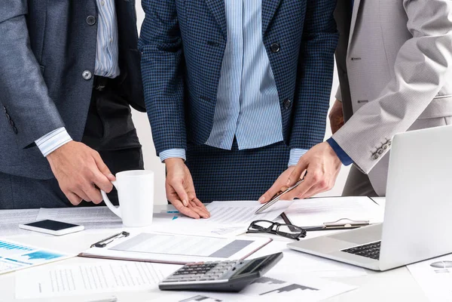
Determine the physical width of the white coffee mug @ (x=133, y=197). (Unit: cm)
9.0cm
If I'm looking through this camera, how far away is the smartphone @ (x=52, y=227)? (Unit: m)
1.629m
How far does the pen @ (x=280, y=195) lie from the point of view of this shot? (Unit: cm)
171.8cm
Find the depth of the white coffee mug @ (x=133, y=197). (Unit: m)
1.630m
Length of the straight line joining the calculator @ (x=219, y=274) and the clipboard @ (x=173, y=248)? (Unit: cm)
19.4cm
